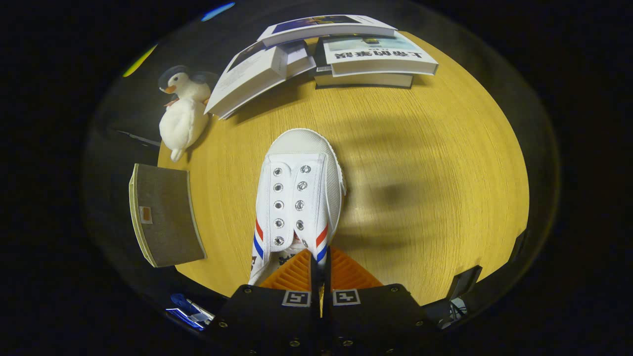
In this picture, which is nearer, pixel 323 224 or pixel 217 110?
pixel 323 224

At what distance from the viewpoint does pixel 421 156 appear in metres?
0.180

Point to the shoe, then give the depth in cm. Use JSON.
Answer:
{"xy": [299, 195], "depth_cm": 13.1}

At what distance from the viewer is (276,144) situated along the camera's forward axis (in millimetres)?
155

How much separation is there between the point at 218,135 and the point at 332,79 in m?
0.280

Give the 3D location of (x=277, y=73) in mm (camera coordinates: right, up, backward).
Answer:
(-59, 172, -165)

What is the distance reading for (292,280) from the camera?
0.279 feet

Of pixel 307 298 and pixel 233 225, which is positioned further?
pixel 233 225

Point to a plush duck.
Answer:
(184,116)

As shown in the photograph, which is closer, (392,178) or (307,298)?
(307,298)

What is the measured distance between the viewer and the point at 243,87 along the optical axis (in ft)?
0.577

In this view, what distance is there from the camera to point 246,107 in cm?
28.0

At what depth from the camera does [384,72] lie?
16.4 centimetres

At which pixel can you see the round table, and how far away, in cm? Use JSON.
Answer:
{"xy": [435, 198], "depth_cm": 17.2}

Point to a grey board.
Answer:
(166, 215)

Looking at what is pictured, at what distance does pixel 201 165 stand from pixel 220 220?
0.550 feet

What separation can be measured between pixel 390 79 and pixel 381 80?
0.051ft

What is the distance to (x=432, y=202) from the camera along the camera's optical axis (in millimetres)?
173

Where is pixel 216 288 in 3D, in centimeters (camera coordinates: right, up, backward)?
(-31.7, -36.1, -31.2)

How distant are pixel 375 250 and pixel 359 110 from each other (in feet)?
0.742

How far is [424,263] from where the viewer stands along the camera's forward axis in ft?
0.554
